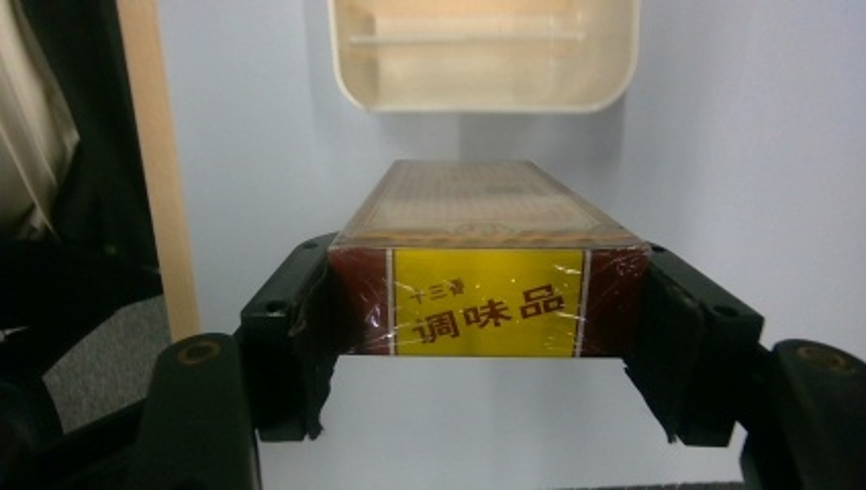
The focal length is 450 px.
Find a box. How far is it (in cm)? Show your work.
Position in the image: (483, 264)
Endpoints: (329, 259), (646, 259)
Size in pixels = 646 - 329 = 317 px
Actual size ≈ 5.8 cm
Depth = focal length * actual size / size in pixels = 450 * 5.8 / 317 = 8.2 cm
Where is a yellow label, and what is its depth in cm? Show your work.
Position in the image: (485, 301)
Endpoints: (395, 303), (579, 303)
Size in pixels = 579 - 395 = 184 px
Actual size ≈ 3.5 cm
Depth = focal length * actual size / size in pixels = 450 * 3.5 / 184 = 8.6 cm
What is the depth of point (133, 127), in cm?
32.2
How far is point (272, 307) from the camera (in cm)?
7.1
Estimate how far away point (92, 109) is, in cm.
31.7
